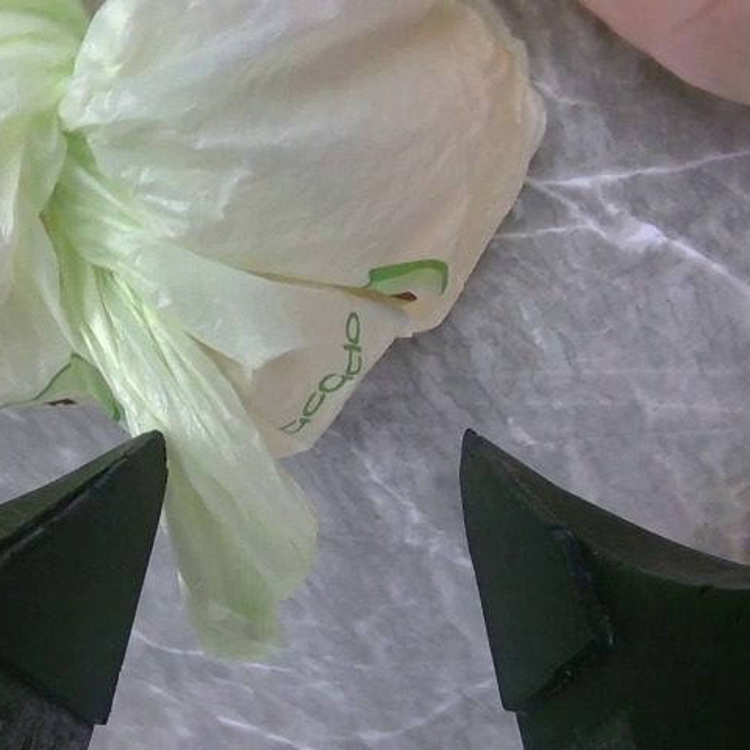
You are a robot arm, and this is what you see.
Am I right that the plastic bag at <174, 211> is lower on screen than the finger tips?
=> No.
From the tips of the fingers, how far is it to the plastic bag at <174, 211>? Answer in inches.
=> Approximately 2.5 in.
